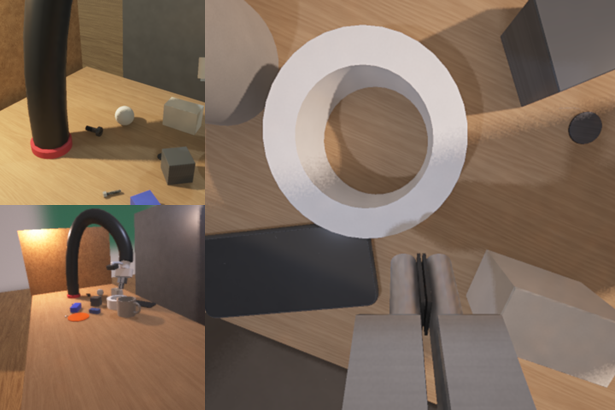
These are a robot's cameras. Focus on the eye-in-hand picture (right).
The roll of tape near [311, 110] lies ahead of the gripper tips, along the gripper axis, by 8 cm.
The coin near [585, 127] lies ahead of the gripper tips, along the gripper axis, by 9 cm.
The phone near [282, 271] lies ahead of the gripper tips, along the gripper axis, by 6 cm.
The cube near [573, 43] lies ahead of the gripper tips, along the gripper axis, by 7 cm.
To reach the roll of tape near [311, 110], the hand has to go left.
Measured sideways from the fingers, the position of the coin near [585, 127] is 12 cm to the right.
